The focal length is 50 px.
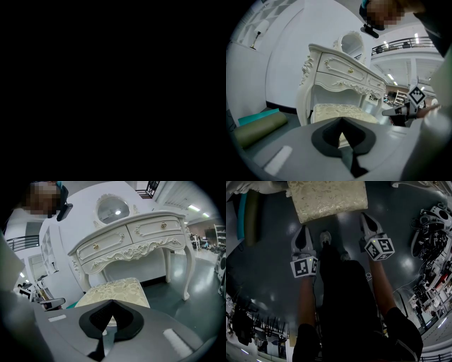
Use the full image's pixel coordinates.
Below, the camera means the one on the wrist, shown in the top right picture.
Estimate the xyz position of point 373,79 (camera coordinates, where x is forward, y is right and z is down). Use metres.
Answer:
(0.471, 0.326, -0.105)

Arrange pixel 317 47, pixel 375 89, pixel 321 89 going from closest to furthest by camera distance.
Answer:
pixel 317 47 < pixel 375 89 < pixel 321 89

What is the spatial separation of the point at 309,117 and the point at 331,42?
1.09 meters

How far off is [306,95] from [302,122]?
19.6 cm

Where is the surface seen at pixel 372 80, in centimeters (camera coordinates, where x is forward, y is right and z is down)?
(46.9, 31.6, -10.1)

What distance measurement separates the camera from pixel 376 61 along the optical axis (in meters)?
2.48

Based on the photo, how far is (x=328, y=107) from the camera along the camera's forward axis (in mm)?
277

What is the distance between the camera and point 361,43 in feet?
2.44

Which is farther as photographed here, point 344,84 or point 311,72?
point 344,84

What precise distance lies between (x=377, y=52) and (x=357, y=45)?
9.822ft

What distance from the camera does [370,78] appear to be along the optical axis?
451 millimetres

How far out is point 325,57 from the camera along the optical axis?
263 mm

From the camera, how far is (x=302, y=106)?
0.26 meters

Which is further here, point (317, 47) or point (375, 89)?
point (375, 89)

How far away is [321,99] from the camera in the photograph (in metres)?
0.72

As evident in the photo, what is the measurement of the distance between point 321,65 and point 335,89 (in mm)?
159

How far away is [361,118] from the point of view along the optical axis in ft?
0.77

